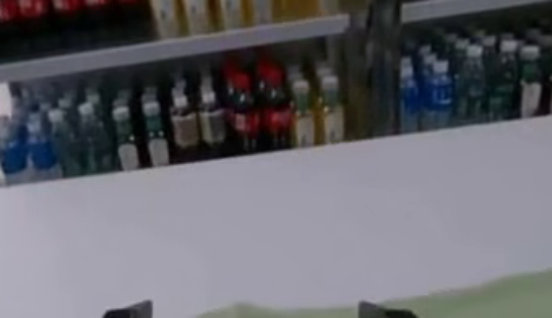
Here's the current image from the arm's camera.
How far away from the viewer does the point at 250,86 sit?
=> 4.3 feet
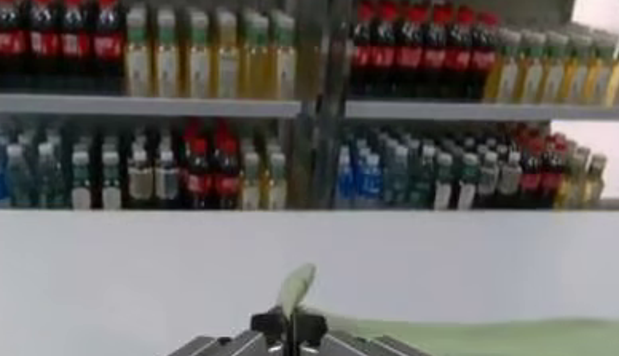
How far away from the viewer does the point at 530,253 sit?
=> 1.8 feet
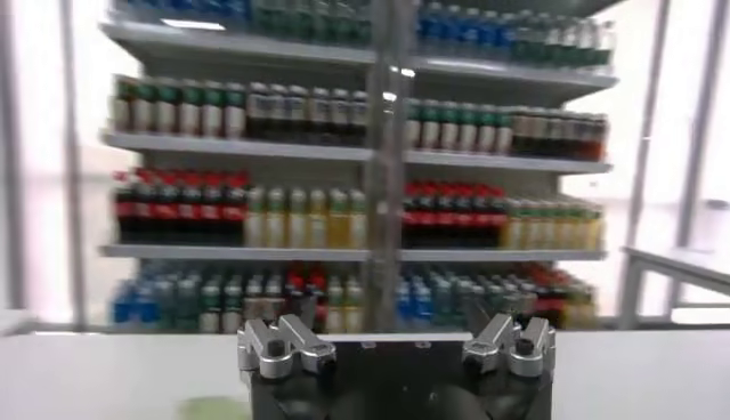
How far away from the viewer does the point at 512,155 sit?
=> 4.8 feet
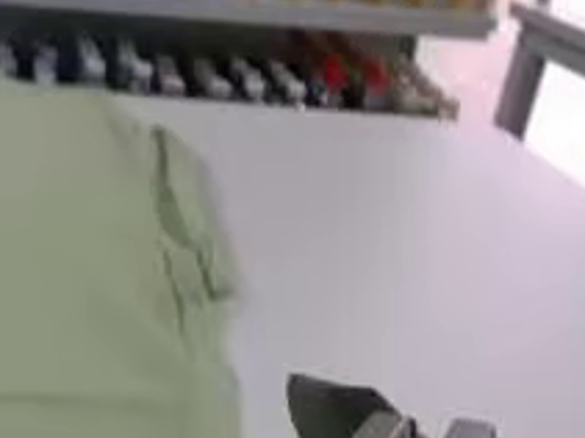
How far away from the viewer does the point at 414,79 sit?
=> 5.8 feet
